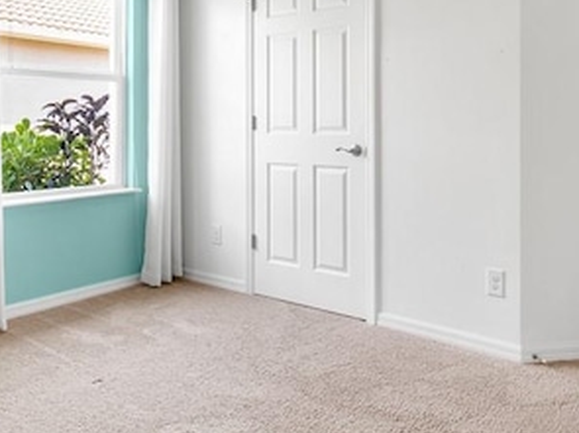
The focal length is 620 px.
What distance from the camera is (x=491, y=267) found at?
10.00ft

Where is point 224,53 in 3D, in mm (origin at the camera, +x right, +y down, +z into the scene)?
(-431, -1096, 4085)

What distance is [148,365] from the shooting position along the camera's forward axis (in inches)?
116

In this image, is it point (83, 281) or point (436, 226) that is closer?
point (436, 226)

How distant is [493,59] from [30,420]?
8.25ft

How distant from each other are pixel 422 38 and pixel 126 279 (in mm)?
2502

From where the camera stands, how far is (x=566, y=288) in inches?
117

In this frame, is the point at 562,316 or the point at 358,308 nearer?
the point at 562,316

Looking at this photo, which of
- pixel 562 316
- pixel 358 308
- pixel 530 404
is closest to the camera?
pixel 530 404

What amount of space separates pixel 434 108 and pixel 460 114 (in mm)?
147

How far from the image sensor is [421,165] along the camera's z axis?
3.24m

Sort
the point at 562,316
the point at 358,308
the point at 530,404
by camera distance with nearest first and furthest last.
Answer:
the point at 530,404 < the point at 562,316 < the point at 358,308

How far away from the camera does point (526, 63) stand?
2.84m

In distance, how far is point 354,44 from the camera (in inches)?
135

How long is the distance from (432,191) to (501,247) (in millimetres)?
449

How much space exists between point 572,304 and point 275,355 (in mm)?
1427

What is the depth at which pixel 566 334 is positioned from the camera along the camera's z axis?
2.99 metres

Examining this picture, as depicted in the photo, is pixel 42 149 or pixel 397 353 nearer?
pixel 397 353

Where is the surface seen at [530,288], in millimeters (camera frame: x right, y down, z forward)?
(1136, 333, 2958)

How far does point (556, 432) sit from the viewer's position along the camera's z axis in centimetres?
230

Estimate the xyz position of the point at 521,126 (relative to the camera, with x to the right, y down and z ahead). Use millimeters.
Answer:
(1082, -426, 2864)

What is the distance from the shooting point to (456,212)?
10.3ft

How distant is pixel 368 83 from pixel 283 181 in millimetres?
860
